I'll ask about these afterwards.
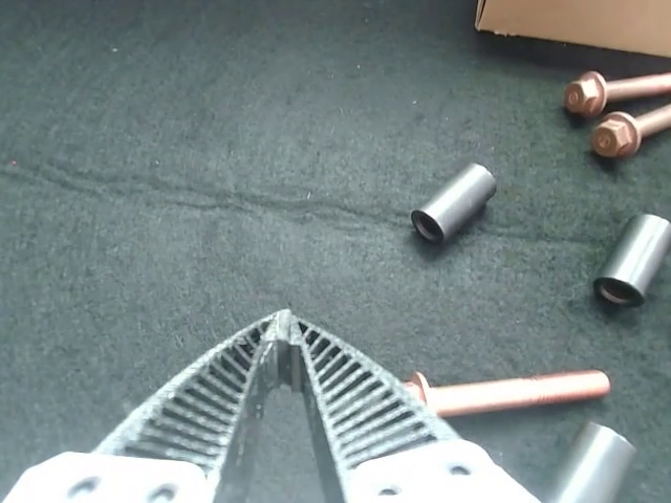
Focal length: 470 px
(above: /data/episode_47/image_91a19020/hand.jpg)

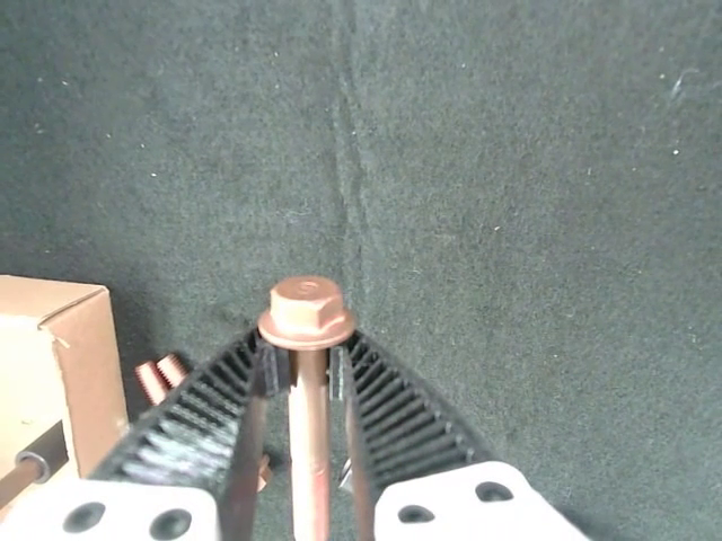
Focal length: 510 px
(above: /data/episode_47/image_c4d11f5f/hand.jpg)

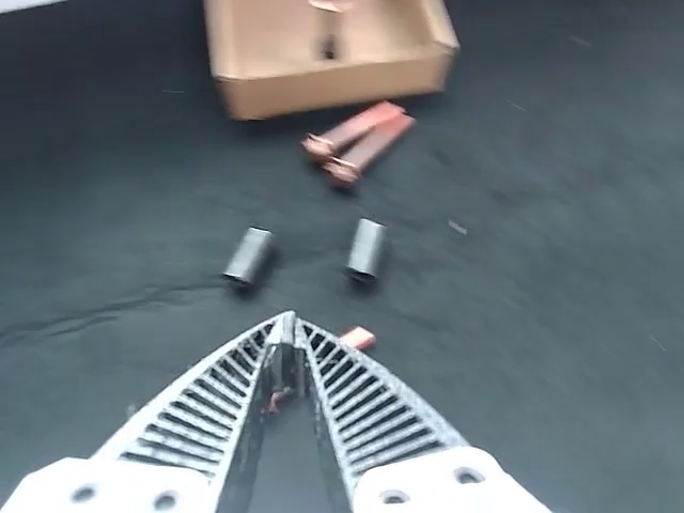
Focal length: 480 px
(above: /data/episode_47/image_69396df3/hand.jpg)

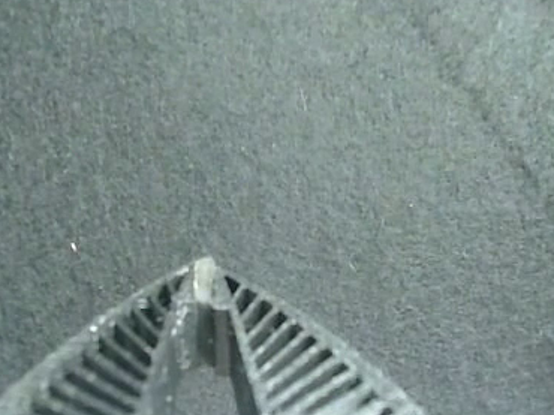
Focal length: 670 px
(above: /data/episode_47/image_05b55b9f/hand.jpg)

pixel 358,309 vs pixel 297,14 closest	Pixel 358,309
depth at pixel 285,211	175 mm
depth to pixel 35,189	178 mm
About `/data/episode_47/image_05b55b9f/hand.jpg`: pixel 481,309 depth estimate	165 mm
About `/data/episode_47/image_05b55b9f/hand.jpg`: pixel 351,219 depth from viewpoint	174 mm
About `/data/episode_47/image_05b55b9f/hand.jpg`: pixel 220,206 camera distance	176 mm
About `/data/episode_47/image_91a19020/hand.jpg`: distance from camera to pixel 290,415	177 mm
